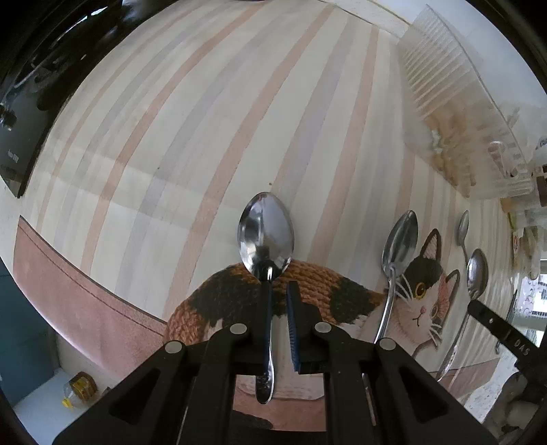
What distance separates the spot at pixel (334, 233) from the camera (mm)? 145
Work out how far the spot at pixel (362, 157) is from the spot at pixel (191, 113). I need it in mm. 140
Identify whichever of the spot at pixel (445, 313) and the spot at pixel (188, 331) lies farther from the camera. spot at pixel (445, 313)
